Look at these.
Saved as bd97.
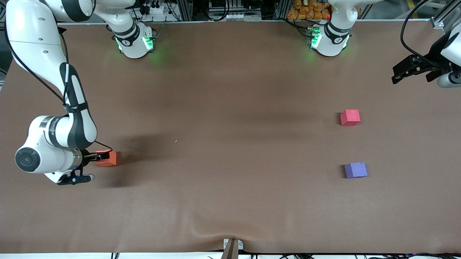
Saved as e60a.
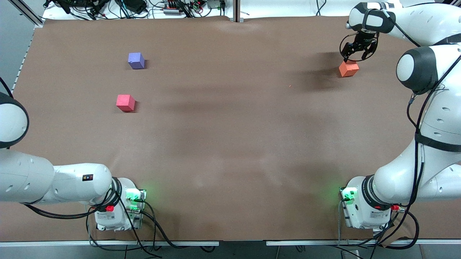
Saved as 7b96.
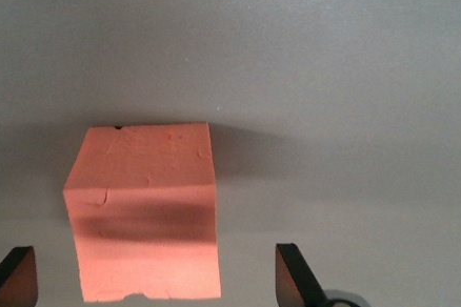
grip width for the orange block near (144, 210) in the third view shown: 2.4 inches.
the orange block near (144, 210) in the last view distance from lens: 6.5 inches.
